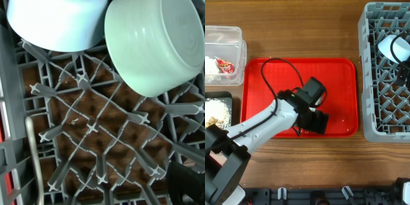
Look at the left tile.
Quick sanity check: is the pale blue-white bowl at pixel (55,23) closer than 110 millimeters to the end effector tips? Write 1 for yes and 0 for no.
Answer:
0
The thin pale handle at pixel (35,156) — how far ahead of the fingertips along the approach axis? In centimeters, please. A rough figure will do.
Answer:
13 centimeters.
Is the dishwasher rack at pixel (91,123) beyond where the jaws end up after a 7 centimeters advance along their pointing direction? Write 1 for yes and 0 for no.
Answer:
1
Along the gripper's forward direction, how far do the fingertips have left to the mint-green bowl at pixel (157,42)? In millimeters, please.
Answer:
90 millimeters.
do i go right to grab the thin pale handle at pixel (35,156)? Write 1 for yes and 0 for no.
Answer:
0
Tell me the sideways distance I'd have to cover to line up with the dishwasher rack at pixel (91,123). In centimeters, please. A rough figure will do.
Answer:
Right: 2 centimeters.
